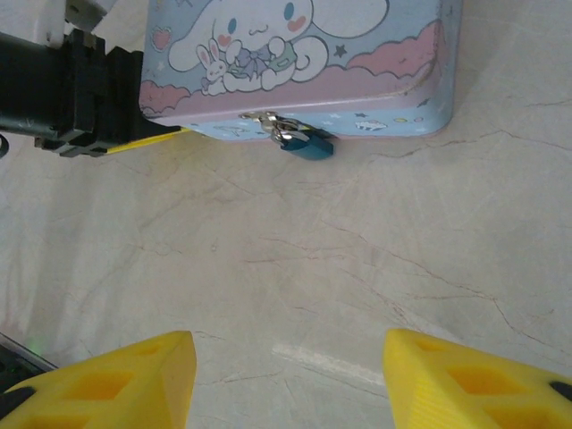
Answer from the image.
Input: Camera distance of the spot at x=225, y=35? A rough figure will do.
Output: 18 cm
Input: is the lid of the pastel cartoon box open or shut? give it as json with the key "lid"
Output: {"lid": "shut"}
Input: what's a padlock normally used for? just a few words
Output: keeping something locked
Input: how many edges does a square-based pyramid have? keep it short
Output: eight edges
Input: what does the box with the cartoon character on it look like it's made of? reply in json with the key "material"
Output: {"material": "metal"}
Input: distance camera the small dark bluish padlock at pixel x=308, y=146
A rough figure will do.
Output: 21 cm
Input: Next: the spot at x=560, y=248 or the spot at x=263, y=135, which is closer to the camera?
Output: the spot at x=560, y=248
